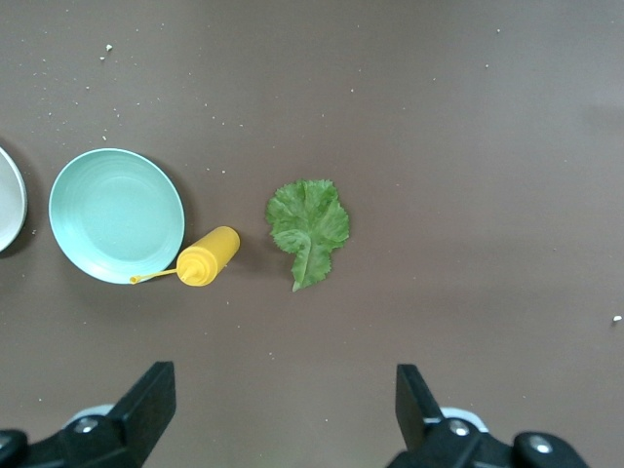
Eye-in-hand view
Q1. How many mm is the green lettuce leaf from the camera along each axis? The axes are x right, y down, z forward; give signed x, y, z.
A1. -11, -27, 547

